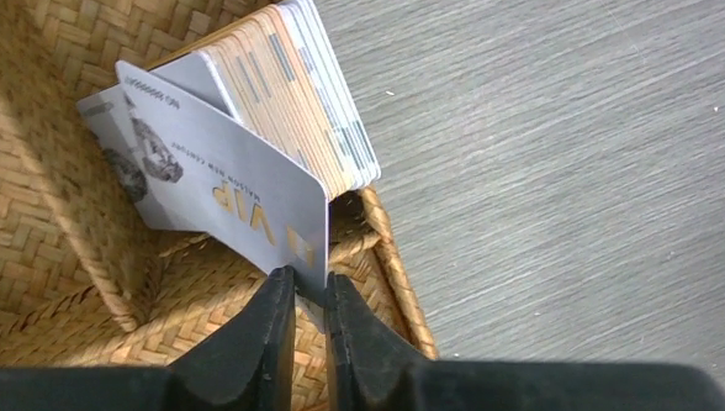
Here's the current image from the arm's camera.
Seen from the camera, the point at (405, 161) lies at a depth of 22.6 cm.
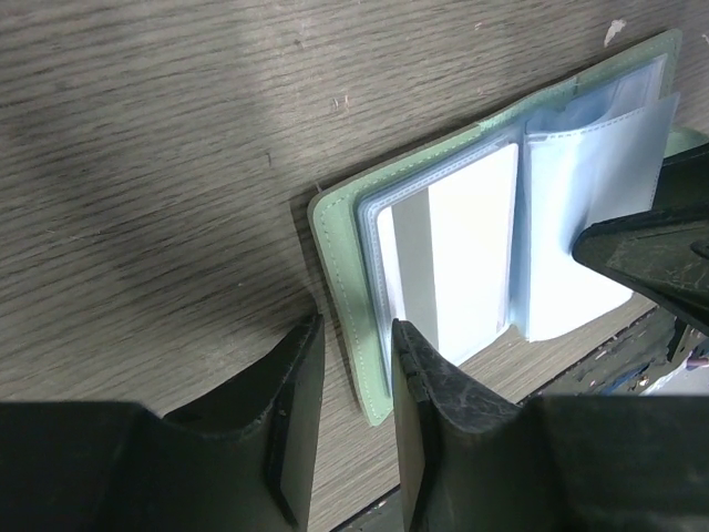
Seen from the camera, the point at (675, 359) lies at a depth of 37.6 cm.
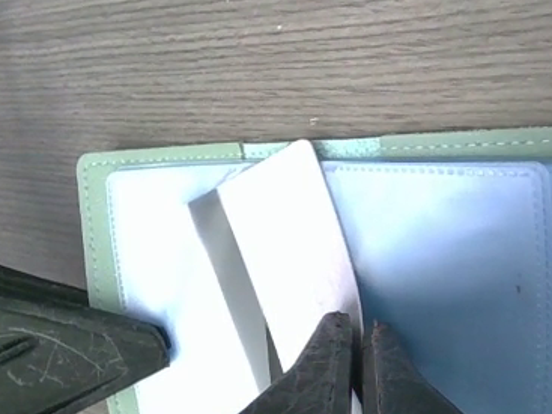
Seen from the camera, the point at (121, 333) lies at a depth of 18.8 cm.
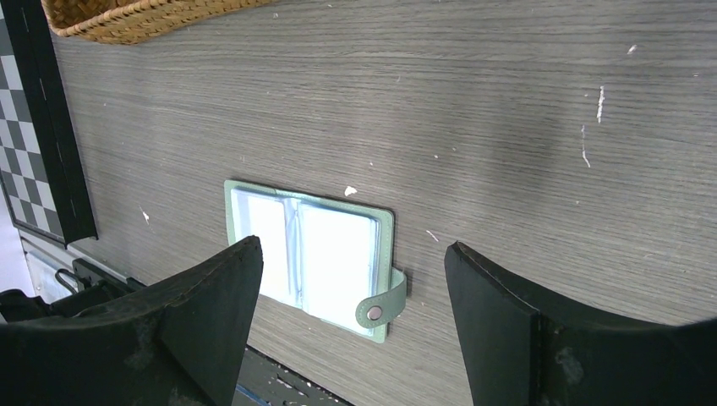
Seen from the camera, the point at (73, 209) lies at a depth of 45.8 cm.
